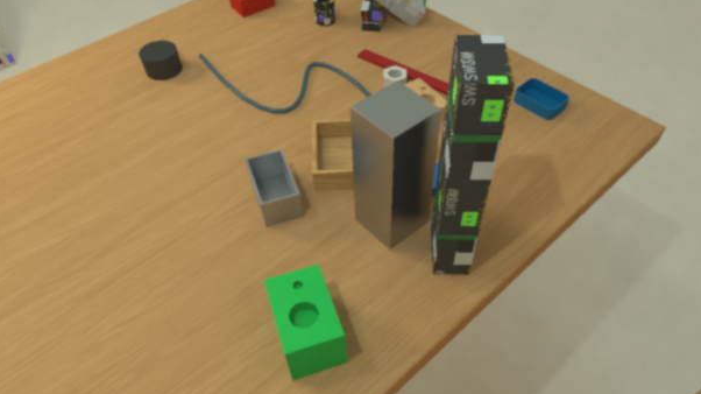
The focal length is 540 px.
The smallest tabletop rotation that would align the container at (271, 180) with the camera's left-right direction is 71°.
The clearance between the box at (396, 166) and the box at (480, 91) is 0.9 cm.
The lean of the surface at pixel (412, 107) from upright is 90°.
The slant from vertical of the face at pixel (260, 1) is 1°.
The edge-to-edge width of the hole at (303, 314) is 2.7 cm.
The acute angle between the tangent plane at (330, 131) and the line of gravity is 0°.
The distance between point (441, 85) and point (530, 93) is 12.4 cm.
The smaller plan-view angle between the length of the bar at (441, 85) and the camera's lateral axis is 38°.
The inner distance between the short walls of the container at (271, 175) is 7.2 cm.
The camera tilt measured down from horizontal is 47°.
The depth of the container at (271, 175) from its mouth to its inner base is 3.6 cm.
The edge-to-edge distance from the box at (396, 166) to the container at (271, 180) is 6.0 cm.
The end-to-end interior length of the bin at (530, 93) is 6.0 cm.
